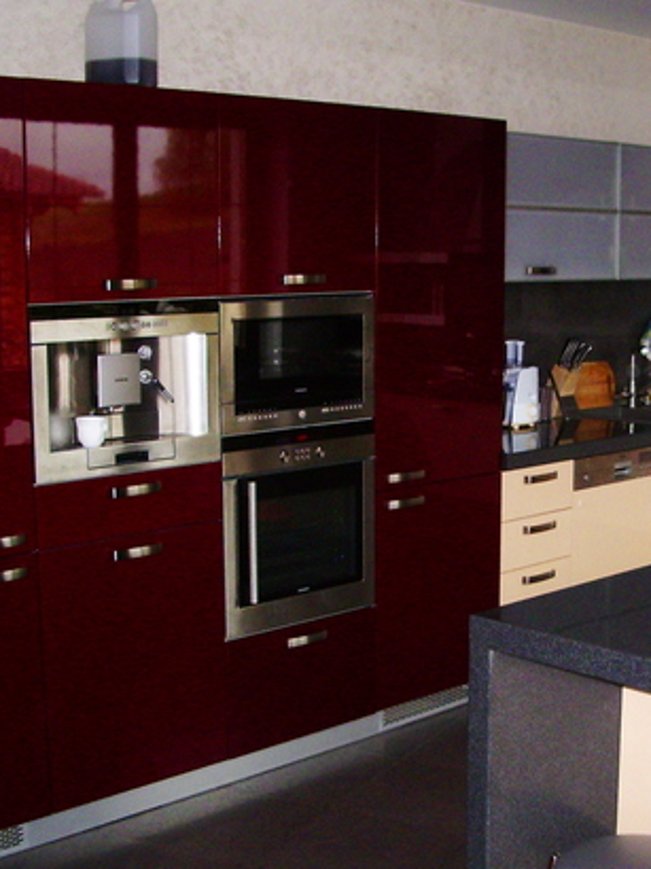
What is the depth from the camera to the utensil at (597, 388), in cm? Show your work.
Edge pixels: (594, 360), (594, 409)
Actual span across the line of sight: about 21.2 cm
Apparent span = 409 - 360 = 49 px
Focal length: about 1390 px
Depth = focal length * actual span / apparent span = 1390 * 21.2 / 49 = 601.4 cm
